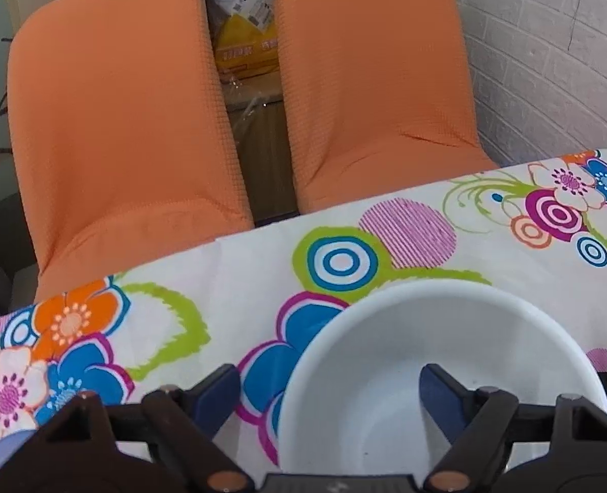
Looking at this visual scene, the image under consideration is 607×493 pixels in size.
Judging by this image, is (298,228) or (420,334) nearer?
(420,334)

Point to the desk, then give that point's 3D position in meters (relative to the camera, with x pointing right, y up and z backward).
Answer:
[238, 267], at (-0.036, -0.011, -0.209)

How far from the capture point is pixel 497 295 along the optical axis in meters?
0.131

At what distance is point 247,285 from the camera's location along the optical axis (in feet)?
0.658

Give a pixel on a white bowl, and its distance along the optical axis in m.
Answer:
(384, 390), 0.147 m

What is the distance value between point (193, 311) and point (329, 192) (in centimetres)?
46.6

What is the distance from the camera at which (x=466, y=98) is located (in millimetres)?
675

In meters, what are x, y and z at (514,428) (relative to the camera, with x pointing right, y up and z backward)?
(0.054, -0.047, -0.079)

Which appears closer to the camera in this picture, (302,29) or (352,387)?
(352,387)

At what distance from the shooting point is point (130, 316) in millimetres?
190

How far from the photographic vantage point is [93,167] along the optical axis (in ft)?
1.742

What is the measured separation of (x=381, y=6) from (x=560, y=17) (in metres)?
0.351

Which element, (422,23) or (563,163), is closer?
(563,163)

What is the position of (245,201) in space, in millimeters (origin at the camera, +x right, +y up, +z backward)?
(-93, 73, -606)

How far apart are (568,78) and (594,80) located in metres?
0.063

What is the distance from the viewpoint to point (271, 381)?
0.536 ft

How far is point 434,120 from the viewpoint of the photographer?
2.278ft

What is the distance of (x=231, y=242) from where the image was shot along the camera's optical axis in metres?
0.221

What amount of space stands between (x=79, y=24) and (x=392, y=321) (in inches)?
23.58
